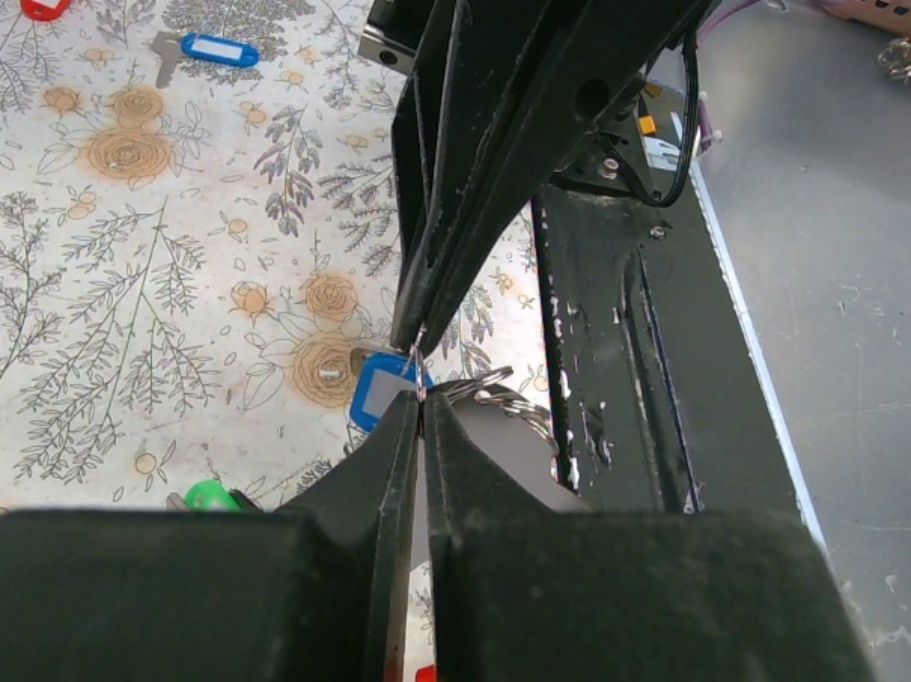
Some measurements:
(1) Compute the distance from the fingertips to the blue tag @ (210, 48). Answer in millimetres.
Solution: Around 331 millimetres to the blue tag @ (210, 48).
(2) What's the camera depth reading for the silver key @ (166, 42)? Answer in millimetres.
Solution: Approximately 373 millimetres.
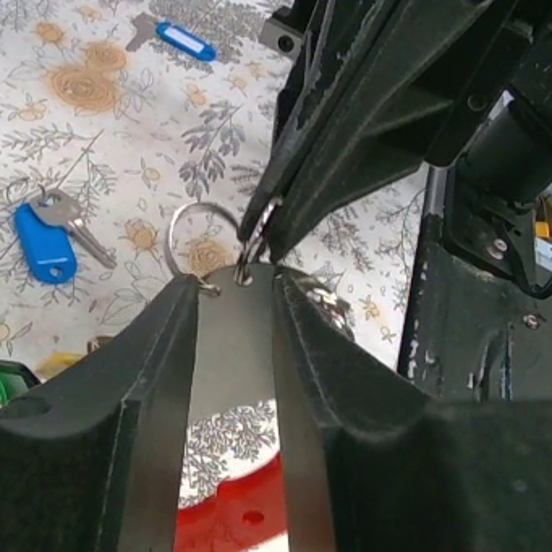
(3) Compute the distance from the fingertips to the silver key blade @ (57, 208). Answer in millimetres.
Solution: Around 186 millimetres to the silver key blade @ (57, 208).
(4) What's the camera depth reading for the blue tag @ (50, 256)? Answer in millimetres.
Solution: Approximately 290 millimetres.
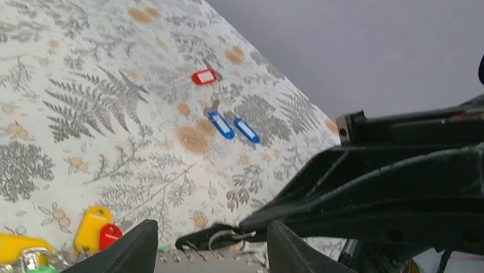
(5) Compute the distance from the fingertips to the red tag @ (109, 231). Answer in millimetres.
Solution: Around 162 millimetres to the red tag @ (109, 231).
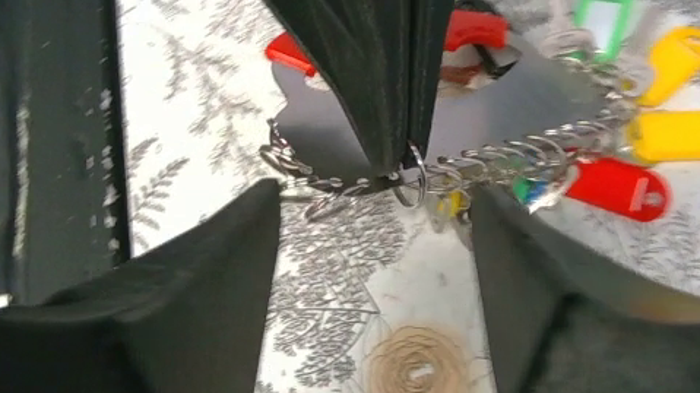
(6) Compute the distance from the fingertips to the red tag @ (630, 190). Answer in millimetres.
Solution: Around 125 millimetres to the red tag @ (630, 190).
